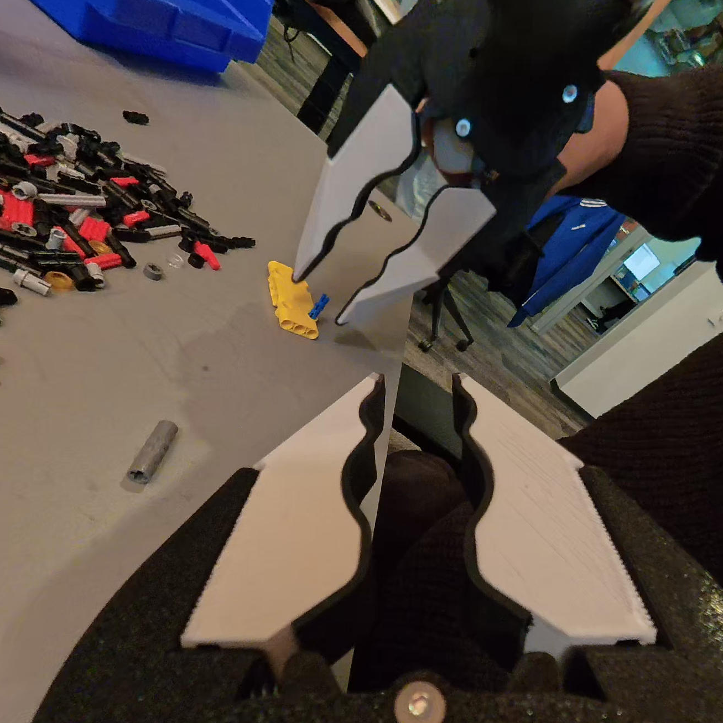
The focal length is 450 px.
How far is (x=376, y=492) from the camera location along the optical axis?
21.0 centimetres

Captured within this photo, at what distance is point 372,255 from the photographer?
436mm

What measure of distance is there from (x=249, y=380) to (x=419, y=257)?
10.1 cm

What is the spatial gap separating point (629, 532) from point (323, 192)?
0.20 m

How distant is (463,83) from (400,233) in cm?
35.6

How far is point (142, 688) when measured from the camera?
5.6 cm

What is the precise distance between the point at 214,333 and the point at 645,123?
26.5 centimetres

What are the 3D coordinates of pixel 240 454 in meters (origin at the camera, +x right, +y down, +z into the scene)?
(-0.047, 0.039, 0.182)

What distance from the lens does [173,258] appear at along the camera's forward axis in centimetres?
24.7

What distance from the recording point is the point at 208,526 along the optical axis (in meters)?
0.08

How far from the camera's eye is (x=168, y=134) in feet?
1.13

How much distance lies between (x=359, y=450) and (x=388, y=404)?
0.564ft

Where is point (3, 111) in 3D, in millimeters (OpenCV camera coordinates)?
(-162, -111, 252)

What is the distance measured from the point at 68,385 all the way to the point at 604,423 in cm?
26.7

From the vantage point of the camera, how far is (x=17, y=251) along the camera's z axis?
0.613 ft

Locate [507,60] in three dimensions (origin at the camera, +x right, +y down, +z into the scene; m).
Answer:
(0.059, -0.116, 0.188)

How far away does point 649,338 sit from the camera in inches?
106.06

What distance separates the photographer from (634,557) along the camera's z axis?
0.07 metres
